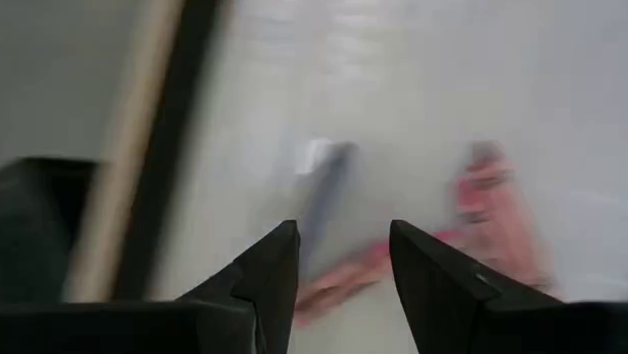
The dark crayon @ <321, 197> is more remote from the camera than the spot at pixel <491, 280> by 13.5cm.
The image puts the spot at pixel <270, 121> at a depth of 20.8cm.
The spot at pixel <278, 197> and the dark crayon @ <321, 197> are 2.8cm apart.
